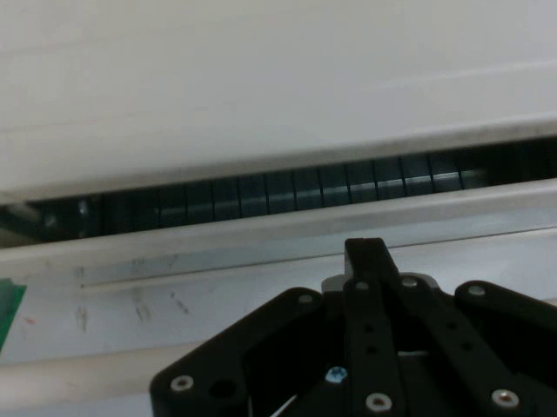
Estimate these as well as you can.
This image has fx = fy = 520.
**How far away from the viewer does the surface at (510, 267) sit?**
19.0 inches

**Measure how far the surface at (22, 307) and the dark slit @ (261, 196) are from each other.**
10.1 inches

